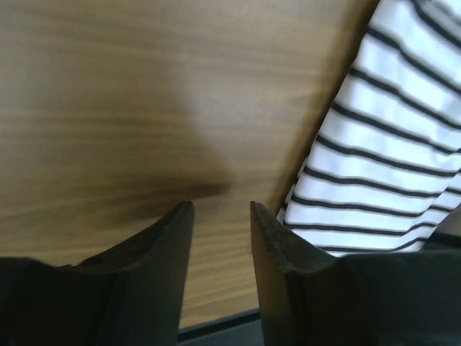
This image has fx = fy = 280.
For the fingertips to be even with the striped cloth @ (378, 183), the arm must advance 3 cm.
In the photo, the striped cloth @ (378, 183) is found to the right of the gripper.
